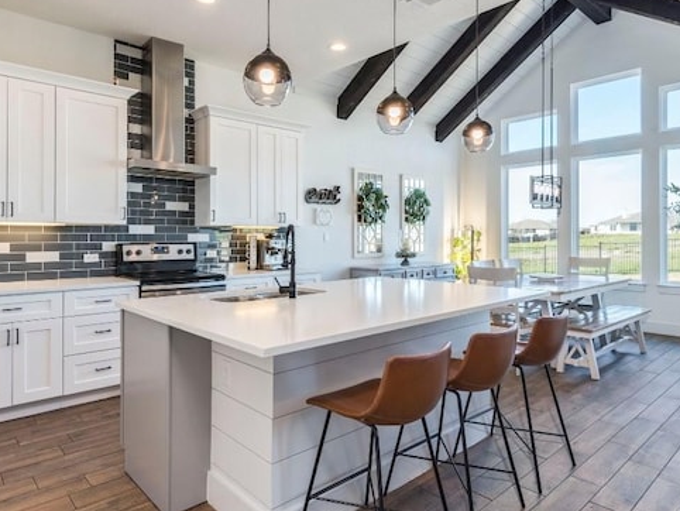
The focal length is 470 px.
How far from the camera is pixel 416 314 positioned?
217 centimetres

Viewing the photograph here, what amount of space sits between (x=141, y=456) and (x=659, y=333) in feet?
20.1

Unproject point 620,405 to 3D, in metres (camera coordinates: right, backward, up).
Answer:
(2.08, -3.66, -1.11)

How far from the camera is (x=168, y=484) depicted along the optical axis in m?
2.17

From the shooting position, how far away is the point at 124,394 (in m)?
2.56

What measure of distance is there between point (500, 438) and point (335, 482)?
1387mm

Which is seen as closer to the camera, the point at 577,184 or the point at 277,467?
the point at 277,467

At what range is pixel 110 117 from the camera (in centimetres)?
382

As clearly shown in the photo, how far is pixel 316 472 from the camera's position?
6.93 ft

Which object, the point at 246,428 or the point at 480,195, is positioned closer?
the point at 246,428

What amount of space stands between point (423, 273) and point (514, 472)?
3.99 metres

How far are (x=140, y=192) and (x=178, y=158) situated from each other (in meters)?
0.50

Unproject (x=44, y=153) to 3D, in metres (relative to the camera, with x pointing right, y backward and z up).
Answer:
(-2.27, -3.50, 0.79)

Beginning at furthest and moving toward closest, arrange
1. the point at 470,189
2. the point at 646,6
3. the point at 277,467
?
the point at 470,189
the point at 646,6
the point at 277,467

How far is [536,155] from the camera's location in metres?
7.07

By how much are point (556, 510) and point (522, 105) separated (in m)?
6.24

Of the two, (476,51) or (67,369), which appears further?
(476,51)

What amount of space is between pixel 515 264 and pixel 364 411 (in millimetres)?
4735

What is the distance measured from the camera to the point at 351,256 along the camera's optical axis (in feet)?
20.7

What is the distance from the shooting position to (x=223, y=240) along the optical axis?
16.2ft

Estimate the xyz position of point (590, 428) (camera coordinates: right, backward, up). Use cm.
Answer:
(165, -326, -114)

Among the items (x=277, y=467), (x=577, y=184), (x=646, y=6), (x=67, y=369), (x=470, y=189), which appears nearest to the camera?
(x=277, y=467)

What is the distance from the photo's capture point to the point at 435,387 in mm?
1878
